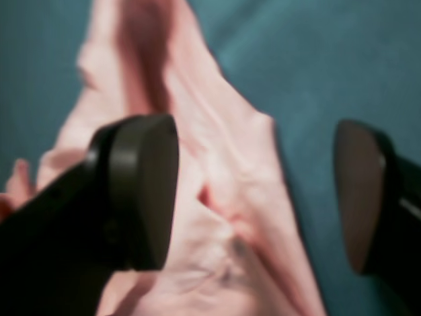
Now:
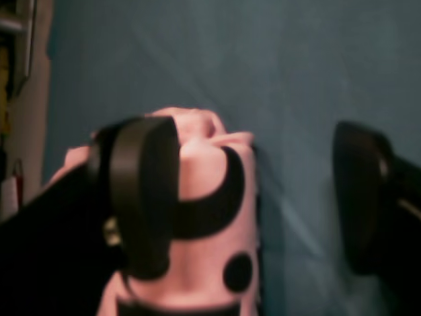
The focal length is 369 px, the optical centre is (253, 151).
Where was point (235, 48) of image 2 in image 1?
[37, 130]
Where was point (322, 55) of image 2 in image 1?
[60, 119]
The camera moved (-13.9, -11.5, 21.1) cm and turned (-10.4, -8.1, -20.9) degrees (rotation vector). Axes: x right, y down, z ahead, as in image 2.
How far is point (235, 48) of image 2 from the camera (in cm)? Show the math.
In image 1: (37, 130)
Lens distortion: small
With the camera's turn undone = (37, 130) rotated by (10.4, 8.1, 20.9) degrees = (126, 1)
Shift in x = 126 − 235 = -109 px
Pixels from centre = 126 − 253 = -127 px
Depth = (focal length × move right − pixels from centre × move ahead) ÷ shift = (369 × (-13.9) − (-127) × 21.1) ÷ (-109) = (-5129.1 − (-2679.7)) ÷ (-109) = -2449.4 ÷ (-109) = 22.5 cm
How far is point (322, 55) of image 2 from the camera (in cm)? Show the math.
In image 1: (60, 119)
Lens distortion: small
With the camera's turn undone = (60, 119) rotated by (10.4, 8.1, 20.9) degrees = (149, -3)
Shift in x = 149 − 322 = -173 px
Pixels from centre = 149 − 253 = -104 px
Depth = (focal length × move right − pixels from centre × move ahead) ÷ shift = (369 × (-13.9) − (-104) × 21.1) ÷ (-173) = (-5129.1 − (-2194.4)) ÷ (-173) = -2934.7 ÷ (-173) = 17.0 cm
